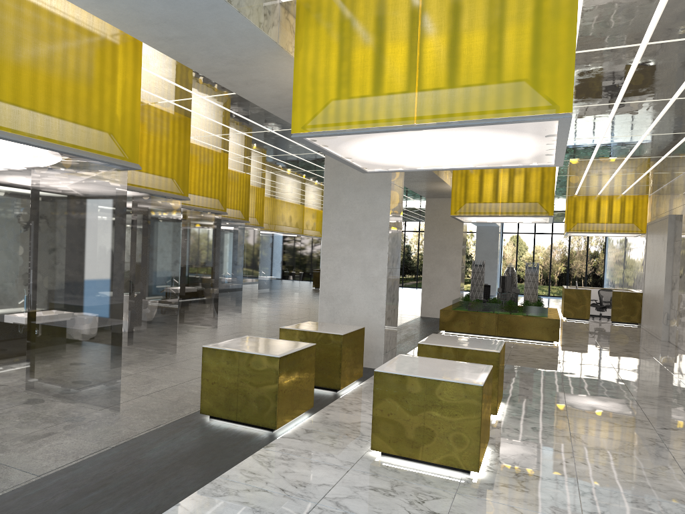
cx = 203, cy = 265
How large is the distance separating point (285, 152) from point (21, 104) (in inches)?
499

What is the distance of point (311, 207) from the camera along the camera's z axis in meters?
40.1

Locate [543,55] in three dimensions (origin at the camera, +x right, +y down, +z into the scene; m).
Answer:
(3.55, -2.19, 5.95)

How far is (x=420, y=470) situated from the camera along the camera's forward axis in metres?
7.10

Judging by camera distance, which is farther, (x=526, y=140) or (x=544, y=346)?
(x=544, y=346)

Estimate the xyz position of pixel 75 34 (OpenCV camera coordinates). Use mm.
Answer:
(-1720, -3130, 7731)

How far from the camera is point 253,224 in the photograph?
93.0 ft

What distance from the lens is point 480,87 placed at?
6.25 metres

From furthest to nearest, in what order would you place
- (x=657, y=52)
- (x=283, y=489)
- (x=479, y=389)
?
(x=657, y=52) → (x=479, y=389) → (x=283, y=489)

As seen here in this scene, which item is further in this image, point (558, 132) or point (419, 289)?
point (419, 289)

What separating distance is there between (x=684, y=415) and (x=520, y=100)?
8029 mm

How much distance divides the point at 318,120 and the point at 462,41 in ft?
5.87

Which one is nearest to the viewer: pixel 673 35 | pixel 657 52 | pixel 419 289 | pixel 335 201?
pixel 673 35

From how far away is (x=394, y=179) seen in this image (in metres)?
13.5

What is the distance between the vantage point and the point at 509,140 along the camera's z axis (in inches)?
281

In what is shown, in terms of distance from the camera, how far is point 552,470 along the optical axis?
7.25 meters

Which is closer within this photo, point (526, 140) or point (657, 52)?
point (526, 140)

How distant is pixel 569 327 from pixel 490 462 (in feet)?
65.7

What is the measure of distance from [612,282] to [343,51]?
4056 centimetres

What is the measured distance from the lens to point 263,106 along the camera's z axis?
1068 cm

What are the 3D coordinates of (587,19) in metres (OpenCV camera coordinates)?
(5.12, -3.28, 7.60)

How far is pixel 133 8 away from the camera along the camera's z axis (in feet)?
21.5

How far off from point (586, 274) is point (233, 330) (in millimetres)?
37885
